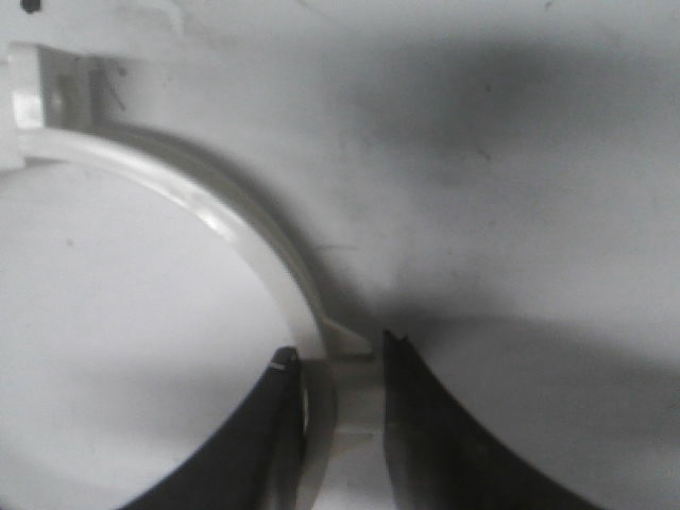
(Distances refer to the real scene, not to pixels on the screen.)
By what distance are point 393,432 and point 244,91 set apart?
0.268 ft

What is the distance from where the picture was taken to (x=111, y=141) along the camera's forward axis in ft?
0.343

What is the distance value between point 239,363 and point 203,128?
0.060 metres

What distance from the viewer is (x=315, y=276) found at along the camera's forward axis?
13.1cm

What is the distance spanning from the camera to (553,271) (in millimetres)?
128

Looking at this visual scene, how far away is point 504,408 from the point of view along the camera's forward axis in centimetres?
13.5

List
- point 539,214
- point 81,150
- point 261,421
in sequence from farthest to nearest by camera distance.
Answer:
point 539,214
point 81,150
point 261,421

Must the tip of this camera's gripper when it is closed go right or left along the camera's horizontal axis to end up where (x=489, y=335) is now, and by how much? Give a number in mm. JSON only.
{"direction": "right", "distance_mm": 35}

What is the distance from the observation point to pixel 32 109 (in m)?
0.104

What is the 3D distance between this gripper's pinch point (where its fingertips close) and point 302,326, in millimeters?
18

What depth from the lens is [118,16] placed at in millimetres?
121

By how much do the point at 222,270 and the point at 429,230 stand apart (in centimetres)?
5.2

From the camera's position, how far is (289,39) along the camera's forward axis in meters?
0.120

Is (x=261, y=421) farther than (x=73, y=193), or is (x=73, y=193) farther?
(x=73, y=193)

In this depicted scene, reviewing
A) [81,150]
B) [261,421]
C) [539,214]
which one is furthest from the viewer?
[539,214]

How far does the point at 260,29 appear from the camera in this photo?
0.394 ft

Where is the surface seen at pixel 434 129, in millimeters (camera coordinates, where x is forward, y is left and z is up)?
(123, -23, 27)

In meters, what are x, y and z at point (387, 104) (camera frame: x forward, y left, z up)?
(0.122, -0.012, 0.032)

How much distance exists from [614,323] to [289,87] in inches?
3.83

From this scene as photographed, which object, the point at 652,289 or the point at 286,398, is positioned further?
the point at 652,289

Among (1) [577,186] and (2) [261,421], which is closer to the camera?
(2) [261,421]

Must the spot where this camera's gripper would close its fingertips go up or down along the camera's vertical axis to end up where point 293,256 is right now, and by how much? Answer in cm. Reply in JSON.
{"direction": "up", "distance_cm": 2.9}

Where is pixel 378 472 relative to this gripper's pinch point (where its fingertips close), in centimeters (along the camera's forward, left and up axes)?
(2.4, -0.8, -2.9)

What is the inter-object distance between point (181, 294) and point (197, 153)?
36 millimetres

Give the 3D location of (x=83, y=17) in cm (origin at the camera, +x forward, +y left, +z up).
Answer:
(12.1, 5.8, 5.2)

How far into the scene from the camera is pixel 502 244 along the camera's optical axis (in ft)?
0.417

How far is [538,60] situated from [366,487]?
0.115 metres
